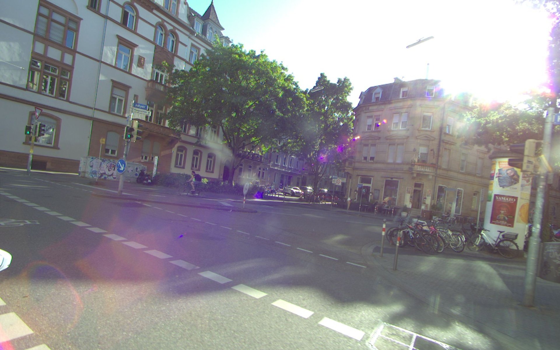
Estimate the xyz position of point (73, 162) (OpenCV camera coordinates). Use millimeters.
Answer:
(-17592, -1642, 24358)

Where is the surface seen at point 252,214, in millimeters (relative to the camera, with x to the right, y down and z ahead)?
(-1380, 1463, 13944)

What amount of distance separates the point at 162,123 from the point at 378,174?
2496 cm

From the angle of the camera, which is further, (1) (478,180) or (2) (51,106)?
(1) (478,180)

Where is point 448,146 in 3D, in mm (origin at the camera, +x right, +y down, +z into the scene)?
(17945, -3721, 30971)

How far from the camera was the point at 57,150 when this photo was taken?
921 inches

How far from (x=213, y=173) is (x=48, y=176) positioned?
20.0 metres

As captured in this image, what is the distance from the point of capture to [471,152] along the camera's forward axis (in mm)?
32544

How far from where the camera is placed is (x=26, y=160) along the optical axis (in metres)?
21.7

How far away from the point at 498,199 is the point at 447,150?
21.6m

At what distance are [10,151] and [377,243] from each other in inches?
1016

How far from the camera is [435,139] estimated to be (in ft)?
99.9

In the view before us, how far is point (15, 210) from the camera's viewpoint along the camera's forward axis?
7.08m

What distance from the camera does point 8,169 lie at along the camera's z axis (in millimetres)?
20252

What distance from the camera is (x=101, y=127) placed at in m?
25.8

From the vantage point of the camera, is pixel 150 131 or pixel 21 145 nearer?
pixel 21 145

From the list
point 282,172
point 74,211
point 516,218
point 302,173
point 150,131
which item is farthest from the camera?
point 302,173

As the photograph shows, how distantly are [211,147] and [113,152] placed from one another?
11.5m

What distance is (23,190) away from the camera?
10.8 meters

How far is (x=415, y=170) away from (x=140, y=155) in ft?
92.4

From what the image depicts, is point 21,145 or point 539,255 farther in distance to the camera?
point 21,145

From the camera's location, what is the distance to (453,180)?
3145 cm

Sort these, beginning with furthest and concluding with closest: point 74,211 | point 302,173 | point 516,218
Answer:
point 302,173 > point 516,218 > point 74,211
